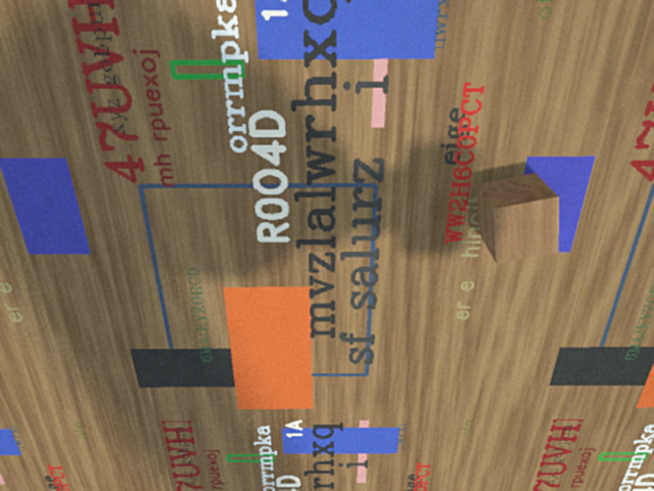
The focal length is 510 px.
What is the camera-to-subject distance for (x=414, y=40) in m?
0.136

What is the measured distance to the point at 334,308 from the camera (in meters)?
0.178

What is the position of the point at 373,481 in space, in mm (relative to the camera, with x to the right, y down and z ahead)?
(20, 102, 222)

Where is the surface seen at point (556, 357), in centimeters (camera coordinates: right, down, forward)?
(8.4, 4.1, 18.9)

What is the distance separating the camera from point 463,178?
0.507 feet

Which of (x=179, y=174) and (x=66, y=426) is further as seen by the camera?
(x=66, y=426)

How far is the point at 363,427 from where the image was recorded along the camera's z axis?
206mm

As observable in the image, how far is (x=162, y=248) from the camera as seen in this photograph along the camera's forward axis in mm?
166

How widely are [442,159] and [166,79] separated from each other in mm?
82

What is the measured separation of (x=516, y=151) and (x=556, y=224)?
2.4cm

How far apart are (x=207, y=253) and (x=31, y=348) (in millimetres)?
79

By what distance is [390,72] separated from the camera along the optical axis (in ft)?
0.458

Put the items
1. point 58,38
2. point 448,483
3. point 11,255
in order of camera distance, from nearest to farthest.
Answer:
point 58,38 → point 11,255 → point 448,483

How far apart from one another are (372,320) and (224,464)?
0.096m

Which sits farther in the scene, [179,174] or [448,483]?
[448,483]

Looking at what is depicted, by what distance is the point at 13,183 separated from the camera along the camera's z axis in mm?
155

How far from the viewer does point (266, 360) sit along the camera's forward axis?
0.620 feet

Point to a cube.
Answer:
(518, 218)
